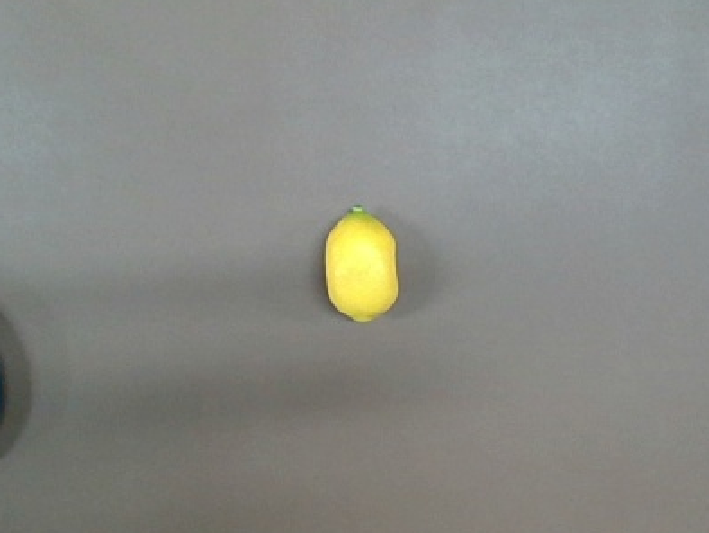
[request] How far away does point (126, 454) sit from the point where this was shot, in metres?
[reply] 0.655m.
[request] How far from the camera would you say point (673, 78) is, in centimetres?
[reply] 55.5cm.
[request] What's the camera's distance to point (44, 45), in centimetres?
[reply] 61.2cm.
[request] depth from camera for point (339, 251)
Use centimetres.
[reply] 55.3cm.
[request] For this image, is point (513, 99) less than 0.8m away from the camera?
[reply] Yes.
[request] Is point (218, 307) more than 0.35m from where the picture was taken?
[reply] Yes.
